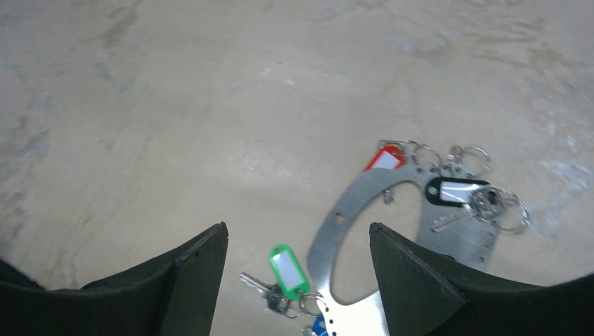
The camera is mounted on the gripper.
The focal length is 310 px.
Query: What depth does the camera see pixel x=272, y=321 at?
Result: About 26.2cm from the camera.
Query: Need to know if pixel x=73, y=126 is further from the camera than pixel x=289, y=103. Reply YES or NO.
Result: YES
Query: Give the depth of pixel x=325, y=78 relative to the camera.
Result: Its depth is about 27.8cm.
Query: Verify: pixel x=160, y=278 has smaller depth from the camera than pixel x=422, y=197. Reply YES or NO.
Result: YES
